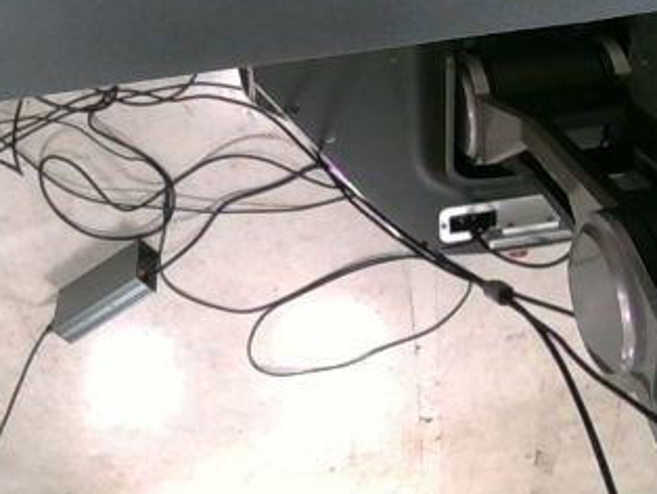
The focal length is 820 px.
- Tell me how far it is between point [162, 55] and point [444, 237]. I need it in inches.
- Around 32.0 in
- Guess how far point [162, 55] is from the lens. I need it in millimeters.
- Around 206 mm
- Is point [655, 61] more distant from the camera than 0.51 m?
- Yes
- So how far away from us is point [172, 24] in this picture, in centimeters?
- Around 20.1 cm
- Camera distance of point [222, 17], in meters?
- Around 0.202 m
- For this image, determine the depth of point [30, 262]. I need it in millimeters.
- Around 1326 mm
